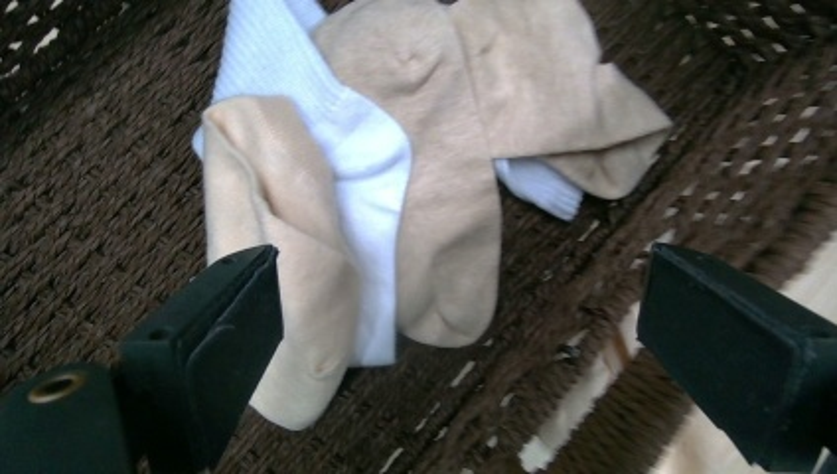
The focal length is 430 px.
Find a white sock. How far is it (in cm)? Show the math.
Position in the image: (533, 180)
Edges: (494, 160), (578, 204)
Span in pixels = sqrt((578 - 494)^2 + (204 - 160)^2) = 95 px
Actual span ≈ 4.6 cm
Distance from the camera = focal length * actual span / span in pixels = 430 * 4.6 / 95 = 20.8 cm
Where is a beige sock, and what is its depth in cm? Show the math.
Position in the image: (269, 190)
Edges: (238, 99), (321, 412)
Span in pixels = sqrt((321 - 238)^2 + (412 - 99)^2) = 324 px
Actual span ≈ 12.6 cm
Distance from the camera = focal length * actual span / span in pixels = 430 * 12.6 / 324 = 16.7 cm
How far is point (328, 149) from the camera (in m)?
0.192
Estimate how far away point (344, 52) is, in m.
0.184
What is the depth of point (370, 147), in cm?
19.3
